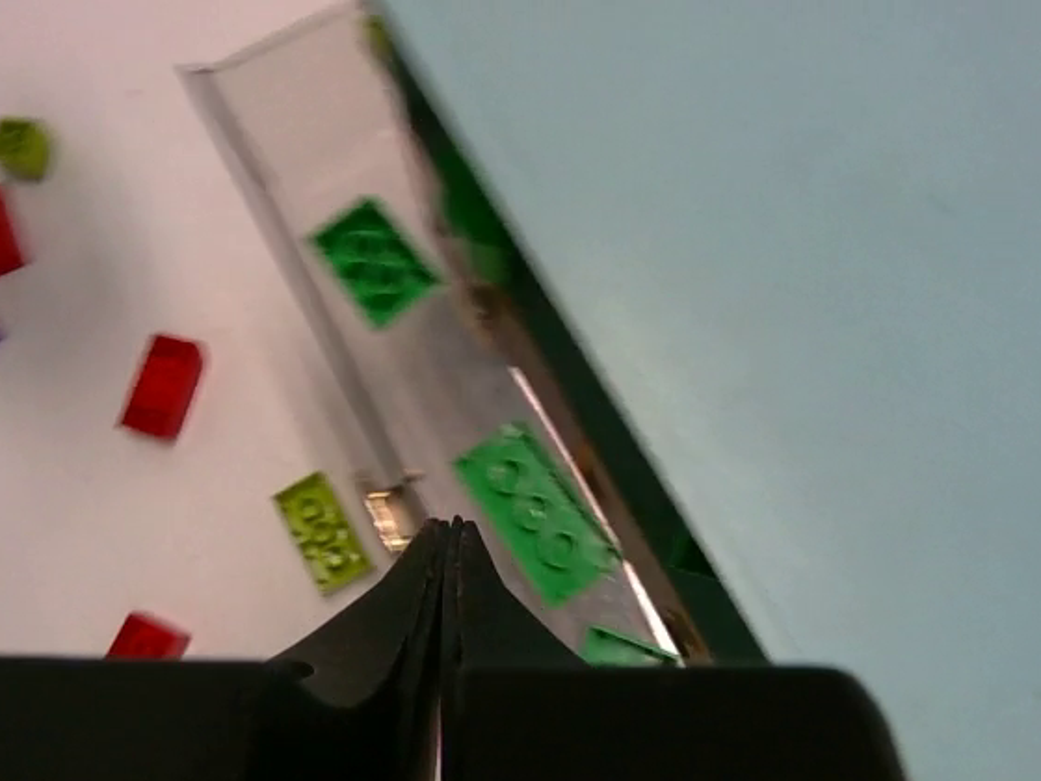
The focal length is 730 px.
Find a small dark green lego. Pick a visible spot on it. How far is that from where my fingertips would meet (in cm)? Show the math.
Where the fingertips would meet: pixel (451, 538), depth ≈ 14.9 cm
Small dark green lego: pixel (21, 144), depth ≈ 48.3 cm
Forward = object depth − fingertip depth = 48.3 − 14.9 = 33.4 cm
Right of the fingertips ≈ -30.3 cm
Down from the fingertips ≈ -22.7 cm
Distance = √(forward² + right² + down²) = √(33.4² + (-30.3)² + (-22.7)²) = 50.5 cm
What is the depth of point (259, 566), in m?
0.432
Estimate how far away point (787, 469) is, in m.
0.197
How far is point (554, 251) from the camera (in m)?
0.214
